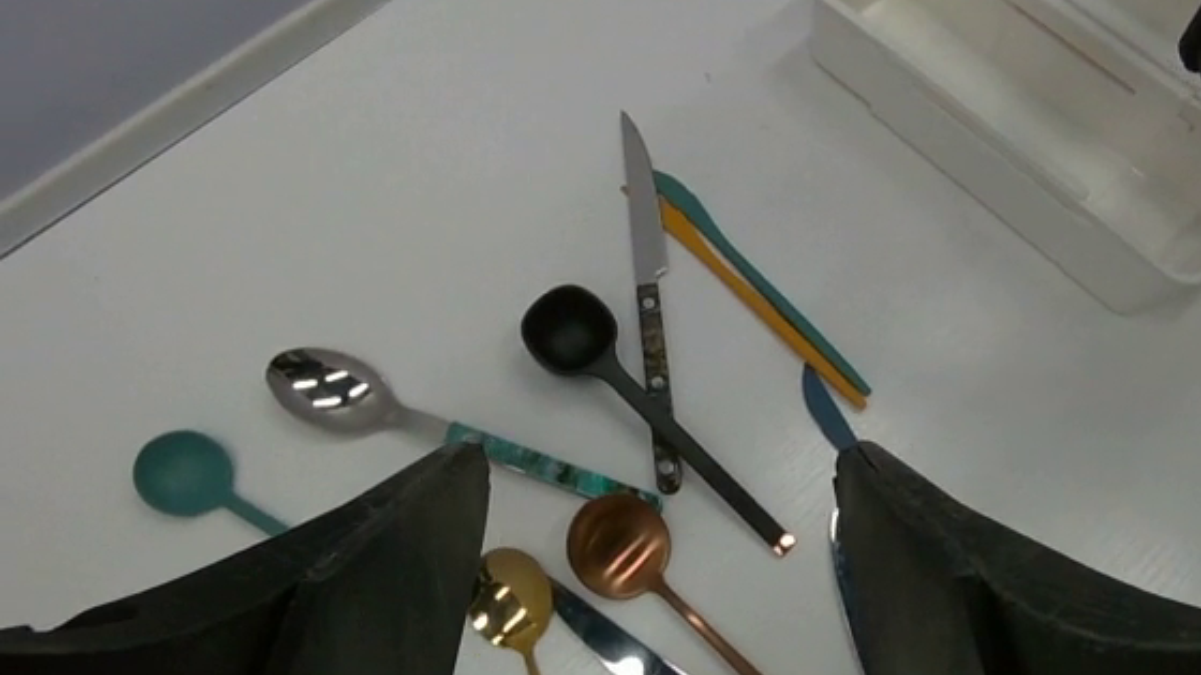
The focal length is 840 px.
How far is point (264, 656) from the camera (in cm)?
7.3
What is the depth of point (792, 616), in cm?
39.7
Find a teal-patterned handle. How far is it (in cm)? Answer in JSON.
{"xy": [565, 474], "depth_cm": 41.5}
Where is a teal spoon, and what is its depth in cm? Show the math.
Pixel: (183, 468)
Opposite edges: (207, 513), (221, 446)
Size in pixels = √((221 − 207)² + (513 − 446)²) = 68 px
Actual size ≈ 3.4 cm
Distance = focal length × actual size / size in pixels = 840 × 3.4 / 68 = 42.0 cm
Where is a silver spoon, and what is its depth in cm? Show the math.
Pixel: (331, 388)
Opposite edges: (268, 365), (599, 497)
Size in pixels = √((599 − 268)² + (497 − 365)²) = 356 px
Actual size ≈ 17.9 cm
Distance = focal length × actual size / size in pixels = 840 × 17.9 / 356 = 42.2 cm
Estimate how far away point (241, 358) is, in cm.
44.8
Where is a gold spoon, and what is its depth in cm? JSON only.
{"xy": [511, 601], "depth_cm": 38.8}
